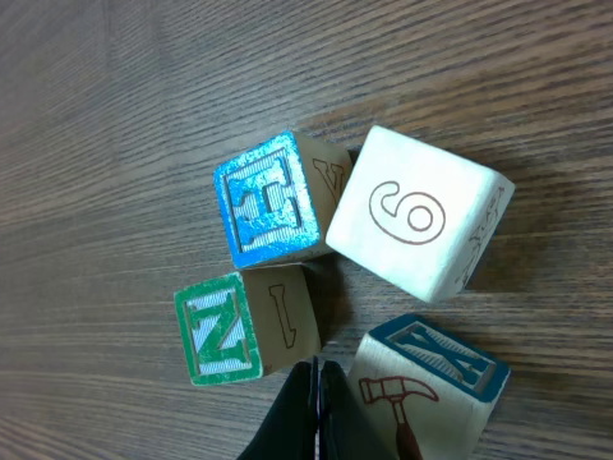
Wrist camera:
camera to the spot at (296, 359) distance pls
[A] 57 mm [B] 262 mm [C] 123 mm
C

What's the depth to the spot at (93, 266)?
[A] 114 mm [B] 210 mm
B

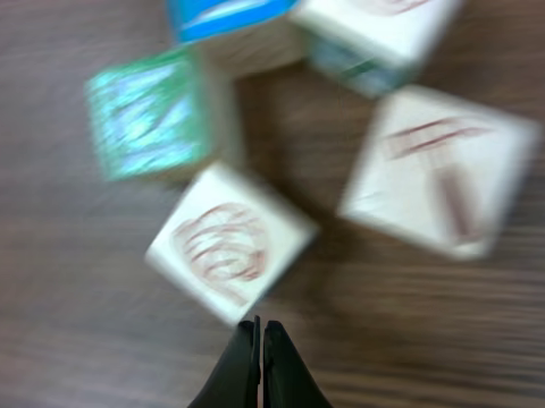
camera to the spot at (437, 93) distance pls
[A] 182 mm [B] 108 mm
B

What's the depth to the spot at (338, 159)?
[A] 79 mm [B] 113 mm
B

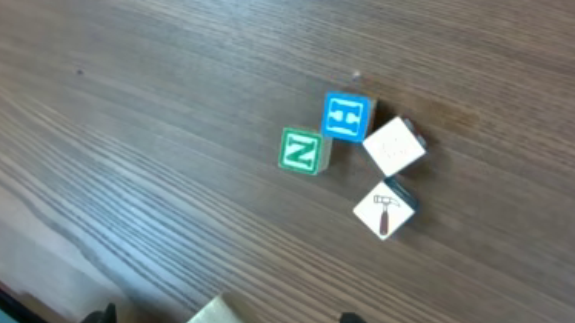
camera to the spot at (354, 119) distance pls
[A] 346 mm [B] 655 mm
A

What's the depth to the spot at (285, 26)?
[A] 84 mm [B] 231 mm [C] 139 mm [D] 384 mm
D

